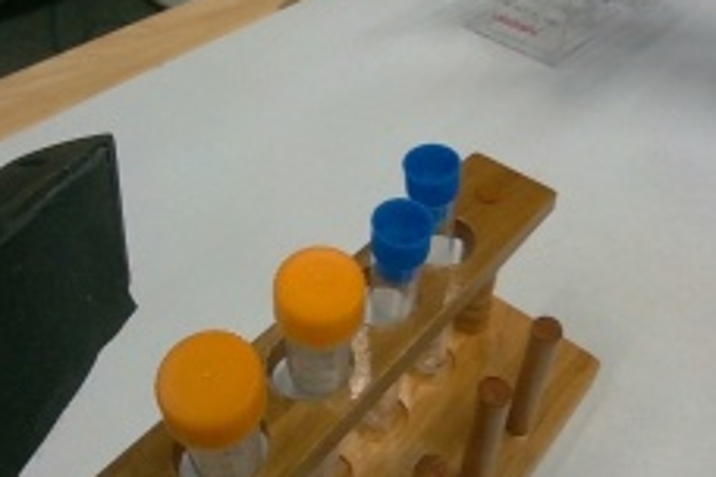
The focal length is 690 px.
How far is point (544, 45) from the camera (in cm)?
46.2
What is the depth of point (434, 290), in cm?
20.4
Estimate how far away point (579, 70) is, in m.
0.46
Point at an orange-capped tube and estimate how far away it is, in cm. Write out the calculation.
Pixel: (211, 375)
Endpoints: (161, 411), (265, 411)
Span in the image = 265 - 161 = 104 px
Real span ≈ 2.0 cm
Distance from the camera = focal length × real span / span in the image = 690 × 2.0 / 104 = 13.3 cm
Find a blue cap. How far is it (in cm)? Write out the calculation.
Pixel: (403, 218)
Endpoints: (401, 199), (401, 280)
Span in the image = 280 - 199 = 81 px
Real span ≈ 2.1 cm
Distance from the camera = focal length × real span / span in the image = 690 × 2.1 / 81 = 17.9 cm
